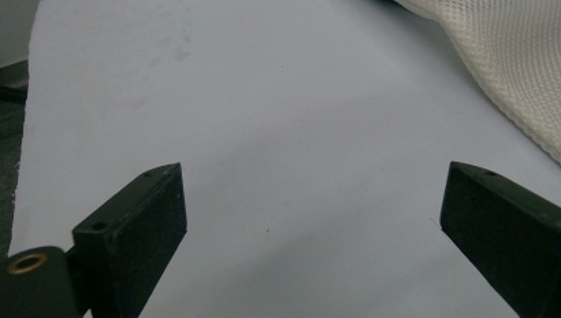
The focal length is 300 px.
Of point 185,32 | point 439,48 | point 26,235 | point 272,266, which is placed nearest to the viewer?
point 272,266

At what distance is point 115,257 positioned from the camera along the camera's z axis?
60 millimetres

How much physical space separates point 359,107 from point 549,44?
0.129m

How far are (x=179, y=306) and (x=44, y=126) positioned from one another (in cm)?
16.6

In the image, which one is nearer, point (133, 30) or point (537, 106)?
point (537, 106)

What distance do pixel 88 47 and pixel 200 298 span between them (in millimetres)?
240

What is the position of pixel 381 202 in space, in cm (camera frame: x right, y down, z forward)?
(5.0, 2.1, 14.7)

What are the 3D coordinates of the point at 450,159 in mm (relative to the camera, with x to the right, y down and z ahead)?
(90, 0, 156)

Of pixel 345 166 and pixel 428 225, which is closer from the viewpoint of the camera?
pixel 428 225

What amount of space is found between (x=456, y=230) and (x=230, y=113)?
0.471ft

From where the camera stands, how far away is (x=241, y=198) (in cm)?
15.7

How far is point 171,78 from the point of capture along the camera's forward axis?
0.717 feet

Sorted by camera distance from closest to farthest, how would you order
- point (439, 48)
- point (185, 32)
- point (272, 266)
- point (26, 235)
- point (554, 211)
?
point (554, 211) < point (272, 266) < point (26, 235) < point (439, 48) < point (185, 32)

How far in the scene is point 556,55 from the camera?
18.4 cm

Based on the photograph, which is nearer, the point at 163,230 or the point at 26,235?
the point at 163,230

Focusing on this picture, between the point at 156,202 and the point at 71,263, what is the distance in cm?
2.2

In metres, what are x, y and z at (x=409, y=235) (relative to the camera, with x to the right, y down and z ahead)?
(0.060, 0.035, 0.137)

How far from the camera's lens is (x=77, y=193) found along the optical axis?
170mm

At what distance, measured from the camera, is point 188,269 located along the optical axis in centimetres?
13.9

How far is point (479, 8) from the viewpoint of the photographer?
7.15 inches

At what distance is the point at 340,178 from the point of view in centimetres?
15.7

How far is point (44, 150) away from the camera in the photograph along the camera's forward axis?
192mm

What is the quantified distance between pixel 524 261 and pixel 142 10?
12.91 inches
